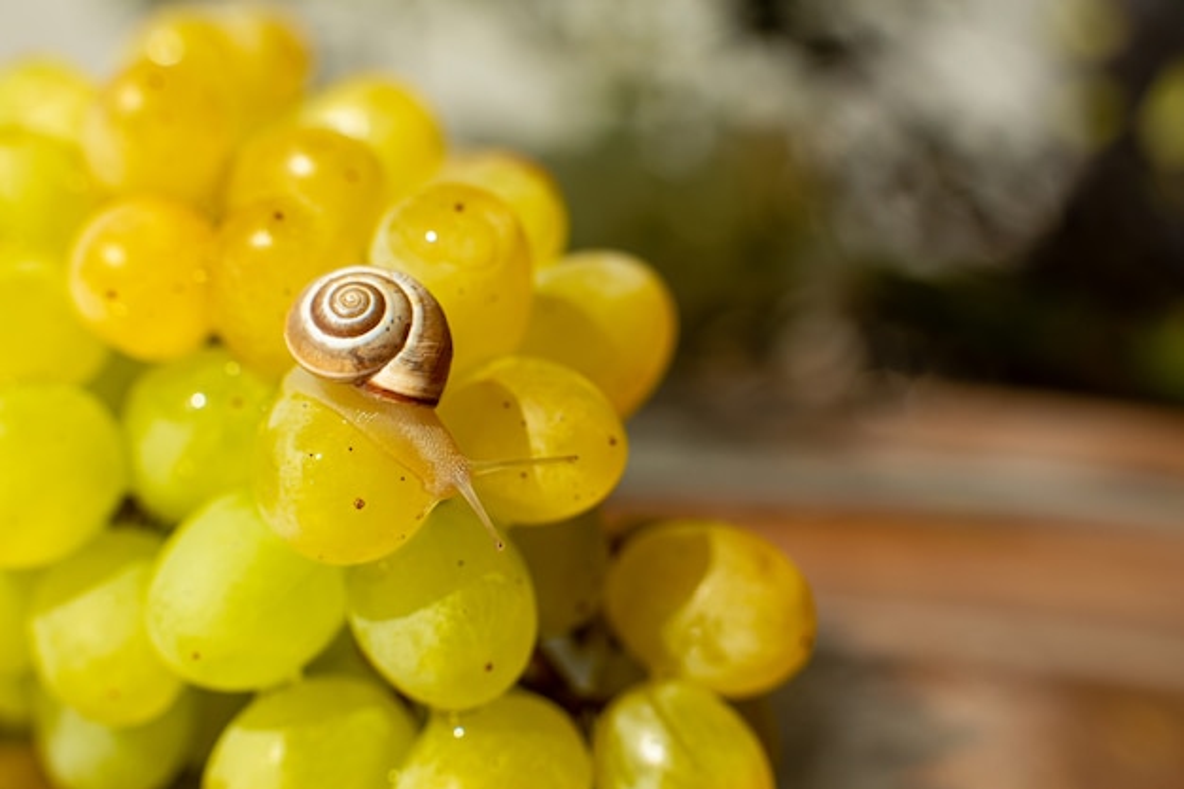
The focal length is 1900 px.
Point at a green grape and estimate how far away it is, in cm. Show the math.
Position in the image: (445, 613)
Endpoints: (420, 530), (473, 706)
Size in the image = sqrt((473 - 420)**2 + (706 - 530)**2) = 184 px
Actual size ~ 1.8 cm
Distance from the camera = focal length * actual size / size in the image = 1900 * 1.8 / 184 = 18.6 cm
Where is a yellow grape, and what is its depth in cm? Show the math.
Position in the image: (712, 606)
Endpoints: (609, 566), (812, 648)
Size in the image = sqrt((812 - 609)**2 + (648 - 566)**2) = 219 px
Actual size ~ 2.3 cm
Distance from the camera = focal length * actual size / size in the image = 1900 * 2.3 / 219 = 20.0 cm
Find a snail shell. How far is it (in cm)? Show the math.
Position in the image: (373, 333)
Endpoints: (294, 305), (451, 364)
Size in the image = sqrt((451 - 294)**2 + (364 - 305)**2) = 168 px
Actual size ~ 1.5 cm
Distance from the camera = focal length * actual size / size in the image = 1900 * 1.5 / 168 = 17.0 cm
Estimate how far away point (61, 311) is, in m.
0.204
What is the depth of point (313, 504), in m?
0.174
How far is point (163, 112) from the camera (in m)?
0.205
